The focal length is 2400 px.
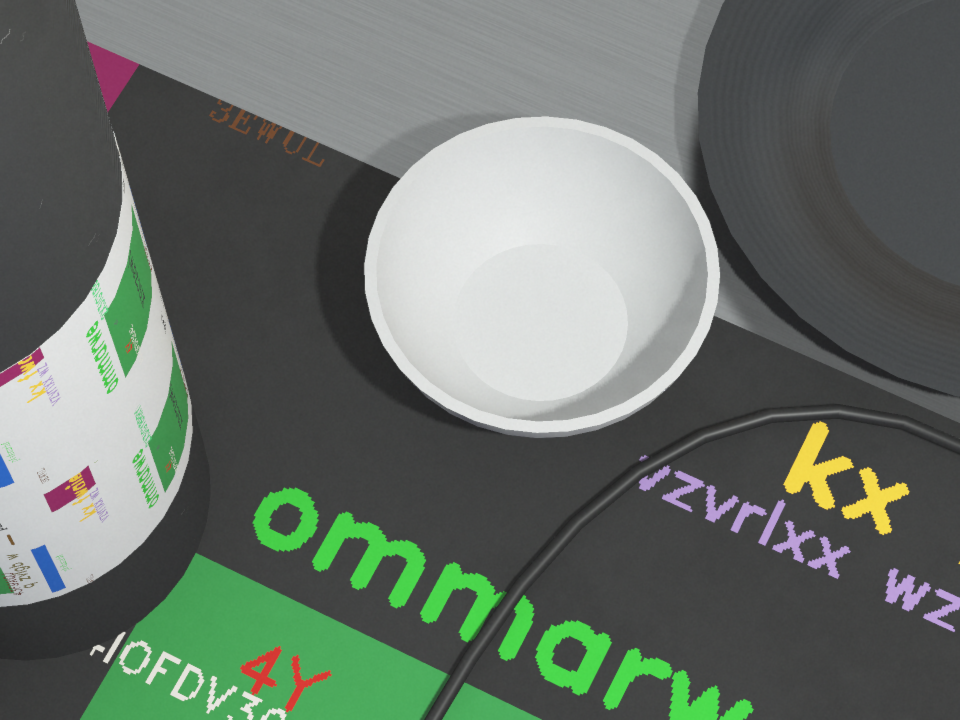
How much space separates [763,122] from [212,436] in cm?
16.9

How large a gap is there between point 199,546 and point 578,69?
0.172 metres

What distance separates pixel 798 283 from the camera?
2.039 feet

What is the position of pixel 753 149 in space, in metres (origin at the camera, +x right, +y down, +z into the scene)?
(0.073, -0.056, 0.641)

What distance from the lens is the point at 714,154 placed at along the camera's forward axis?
2.091 feet

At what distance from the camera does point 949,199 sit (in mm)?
643

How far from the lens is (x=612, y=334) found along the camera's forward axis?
627 millimetres

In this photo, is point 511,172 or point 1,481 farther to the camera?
point 511,172

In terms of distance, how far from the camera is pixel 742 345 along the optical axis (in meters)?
0.630

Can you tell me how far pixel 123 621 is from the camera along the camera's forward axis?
1.945 feet

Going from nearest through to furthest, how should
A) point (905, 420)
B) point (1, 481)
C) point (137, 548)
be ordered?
point (1, 481), point (137, 548), point (905, 420)

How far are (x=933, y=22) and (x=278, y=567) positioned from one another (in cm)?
23.7

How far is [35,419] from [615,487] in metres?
0.179

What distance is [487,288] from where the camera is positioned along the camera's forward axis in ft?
2.078

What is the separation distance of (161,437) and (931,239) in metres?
0.220

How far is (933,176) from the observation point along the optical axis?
0.646 m

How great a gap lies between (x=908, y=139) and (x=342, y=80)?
15.6 cm

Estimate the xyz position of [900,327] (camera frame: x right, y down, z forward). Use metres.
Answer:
(0.108, -0.008, 0.618)

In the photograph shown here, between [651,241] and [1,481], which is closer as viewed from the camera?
[1,481]

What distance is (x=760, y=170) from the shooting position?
63.8 centimetres

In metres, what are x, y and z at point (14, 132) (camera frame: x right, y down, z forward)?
(-0.078, -0.038, 0.403)

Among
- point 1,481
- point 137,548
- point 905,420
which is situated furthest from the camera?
point 905,420
